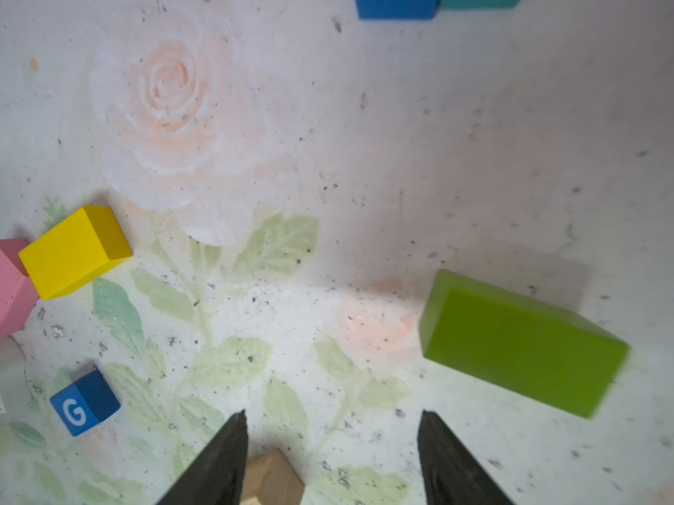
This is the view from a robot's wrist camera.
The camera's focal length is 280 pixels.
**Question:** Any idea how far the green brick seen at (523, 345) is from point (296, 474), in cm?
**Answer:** around 14.4 cm

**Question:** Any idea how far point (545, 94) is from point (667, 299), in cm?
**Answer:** around 9.1 cm

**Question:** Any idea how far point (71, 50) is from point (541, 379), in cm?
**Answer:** around 26.3 cm

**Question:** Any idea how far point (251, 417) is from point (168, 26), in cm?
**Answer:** around 19.7 cm

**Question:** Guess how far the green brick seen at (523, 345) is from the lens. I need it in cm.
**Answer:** around 10.2 cm

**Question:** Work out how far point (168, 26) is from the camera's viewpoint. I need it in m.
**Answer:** around 0.140 m

